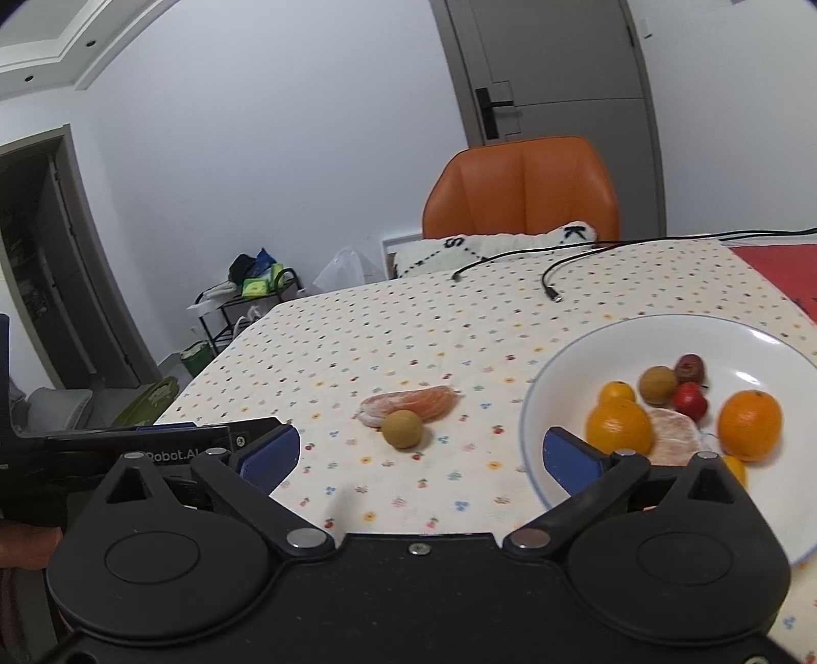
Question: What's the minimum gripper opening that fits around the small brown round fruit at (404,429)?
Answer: around 2.7 cm

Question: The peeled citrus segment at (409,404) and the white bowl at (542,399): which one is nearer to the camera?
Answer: the white bowl

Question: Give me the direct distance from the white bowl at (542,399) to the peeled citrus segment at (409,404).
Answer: around 9.4 cm

